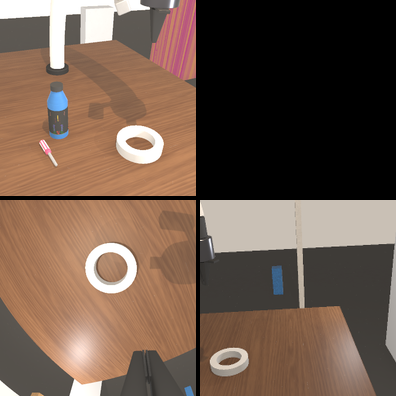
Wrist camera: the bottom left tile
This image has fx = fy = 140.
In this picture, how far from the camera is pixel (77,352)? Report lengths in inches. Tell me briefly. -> Pixel (77,352) sits 18.3 inches from the camera.
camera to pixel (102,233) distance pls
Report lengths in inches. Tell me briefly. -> The distance between the lens and pixel (102,233) is 11.4 inches.
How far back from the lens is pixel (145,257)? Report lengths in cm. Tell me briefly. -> The estimated depth of pixel (145,257) from the camera is 29.2 centimetres.
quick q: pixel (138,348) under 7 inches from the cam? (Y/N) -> N.
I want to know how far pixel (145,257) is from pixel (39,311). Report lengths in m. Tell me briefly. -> The direct distance between pixel (145,257) and pixel (39,311) works out to 0.352 metres.
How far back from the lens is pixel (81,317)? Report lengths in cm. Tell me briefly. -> Pixel (81,317) is at a depth of 39.5 centimetres.
